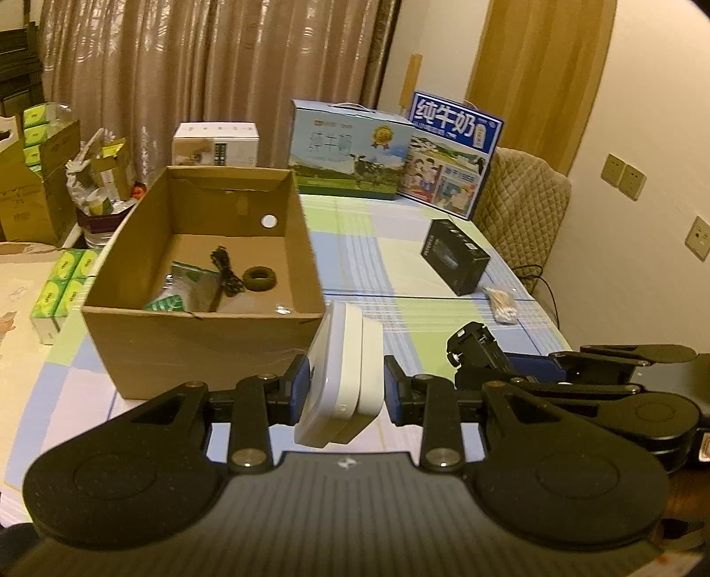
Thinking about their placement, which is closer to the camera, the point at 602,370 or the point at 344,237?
the point at 602,370

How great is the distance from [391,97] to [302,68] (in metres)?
0.457

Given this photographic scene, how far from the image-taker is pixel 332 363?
129 millimetres

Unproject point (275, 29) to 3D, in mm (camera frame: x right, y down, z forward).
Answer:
(-326, -1165, 1172)

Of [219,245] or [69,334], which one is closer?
[69,334]

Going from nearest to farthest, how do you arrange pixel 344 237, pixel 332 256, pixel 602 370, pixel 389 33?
pixel 602 370
pixel 332 256
pixel 344 237
pixel 389 33

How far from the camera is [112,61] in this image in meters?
1.018

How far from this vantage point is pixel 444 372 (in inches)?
15.96

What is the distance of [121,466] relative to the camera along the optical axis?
0.047m

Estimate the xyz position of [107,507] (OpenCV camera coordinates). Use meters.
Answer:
(-0.042, 0.040, 0.036)

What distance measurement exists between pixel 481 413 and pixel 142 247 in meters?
0.424

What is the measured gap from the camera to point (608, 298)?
798 millimetres

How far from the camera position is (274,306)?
1.447ft

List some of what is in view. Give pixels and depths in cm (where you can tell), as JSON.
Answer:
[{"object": "box", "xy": [200, 337], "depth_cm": 24.3}, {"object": "dark cable", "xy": [226, 275]}, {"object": "black case", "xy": [455, 258], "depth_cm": 54.0}, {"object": "ring", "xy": [261, 278]}, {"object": "charger", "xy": [342, 377], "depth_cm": 12.5}, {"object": "tablecloth", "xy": [368, 249], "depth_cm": 60.8}]

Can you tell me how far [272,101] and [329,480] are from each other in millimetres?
1676

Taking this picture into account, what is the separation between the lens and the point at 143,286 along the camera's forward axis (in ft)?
1.224

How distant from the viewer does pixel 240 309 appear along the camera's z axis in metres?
0.425

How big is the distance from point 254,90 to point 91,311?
148.3 cm
